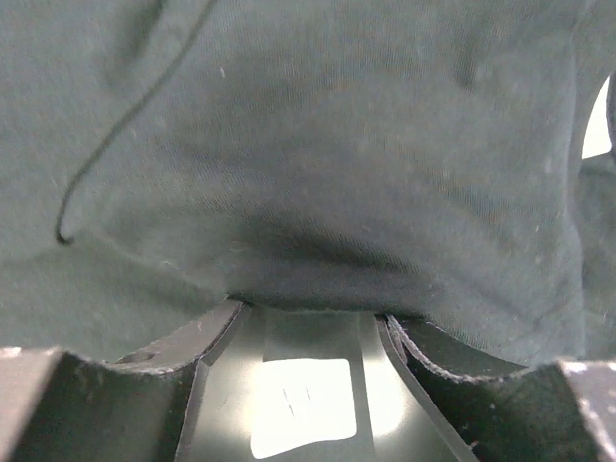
> Let me check the distance from pixel (259, 106) to the white label seen at (302, 405). Reply in plain English.
The vector from pixel (259, 106) to the white label seen at (302, 405) has a length of 132 mm.
> What depth does the camera see the white label seen at (302, 405) at? Reply in plain English.
The camera's distance to the white label seen at (302, 405) comes out to 177 mm.
> Less than 90 mm between the lens and the black t-shirt seen at (316, 144)? (yes/no)
No.
> Pixel (457, 114) — depth? Reply in plain English.
The camera's distance to pixel (457, 114) comes out to 124 mm.
